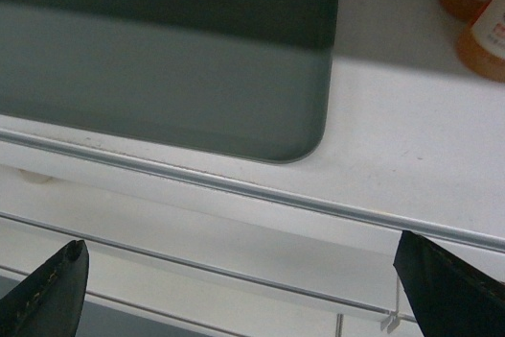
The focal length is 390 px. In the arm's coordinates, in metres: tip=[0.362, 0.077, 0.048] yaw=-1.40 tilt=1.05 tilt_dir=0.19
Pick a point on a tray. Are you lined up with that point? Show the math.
Tray: at (184, 38)
Where the gripper would land if it went straight down: (234, 320)
Gap right in the picture: about -0.039 m
Gap up in the picture: about 0.228 m
Picture right, in the arm's axes = (cos(yaw), sin(yaw)) = (cos(-1.40), sin(-1.40)) = (0.170, -0.985)
Picture up, in the arm's axes = (-sin(yaw), cos(yaw)) = (0.985, 0.170)
Move = gap right * picture right + gap up * picture up = -0.039 * (0.170, -0.985) + 0.228 * (0.985, 0.170) = (0.218, 0.077) m
New position = tip + move = (0.362, 0.077) + (0.218, 0.077) = (0.580, 0.154) m
Distance to move = sqrt(0.218^2 + 0.077^2) = 0.231 m
Lined up (within 0.02 m)? 0.231 >= 0.02, so no
